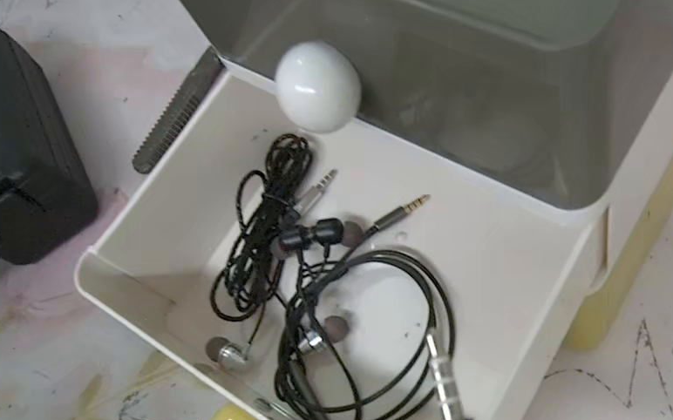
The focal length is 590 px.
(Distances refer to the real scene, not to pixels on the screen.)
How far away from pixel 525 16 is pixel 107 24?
53.2 centimetres

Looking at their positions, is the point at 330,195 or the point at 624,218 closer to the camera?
the point at 624,218

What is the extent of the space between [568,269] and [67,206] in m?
0.39

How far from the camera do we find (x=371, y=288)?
0.962 feet

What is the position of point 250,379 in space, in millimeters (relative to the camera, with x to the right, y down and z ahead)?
(-39, 77, 296)

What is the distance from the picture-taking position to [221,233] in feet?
1.13

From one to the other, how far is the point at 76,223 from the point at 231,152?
0.22 metres

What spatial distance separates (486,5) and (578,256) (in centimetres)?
8.8

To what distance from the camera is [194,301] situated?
0.33 metres

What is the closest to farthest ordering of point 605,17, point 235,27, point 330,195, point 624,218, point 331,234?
1. point 605,17
2. point 624,218
3. point 235,27
4. point 331,234
5. point 330,195

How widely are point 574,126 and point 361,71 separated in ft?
0.28

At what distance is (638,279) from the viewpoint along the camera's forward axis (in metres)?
0.32

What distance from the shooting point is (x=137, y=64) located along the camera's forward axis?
0.58 metres

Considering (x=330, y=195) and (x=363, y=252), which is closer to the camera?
(x=363, y=252)

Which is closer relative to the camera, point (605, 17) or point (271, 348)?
point (605, 17)

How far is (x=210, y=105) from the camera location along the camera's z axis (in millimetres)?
317

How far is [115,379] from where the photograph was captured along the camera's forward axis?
430 mm

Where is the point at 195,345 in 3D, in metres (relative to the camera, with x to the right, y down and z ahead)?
(-0.067, 0.065, 0.318)

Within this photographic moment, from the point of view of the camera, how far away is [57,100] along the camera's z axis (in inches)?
23.62

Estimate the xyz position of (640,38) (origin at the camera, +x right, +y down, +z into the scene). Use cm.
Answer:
(8.6, -4.7, 16.1)

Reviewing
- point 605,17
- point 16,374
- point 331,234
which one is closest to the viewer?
point 605,17

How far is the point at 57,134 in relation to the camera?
0.53 meters
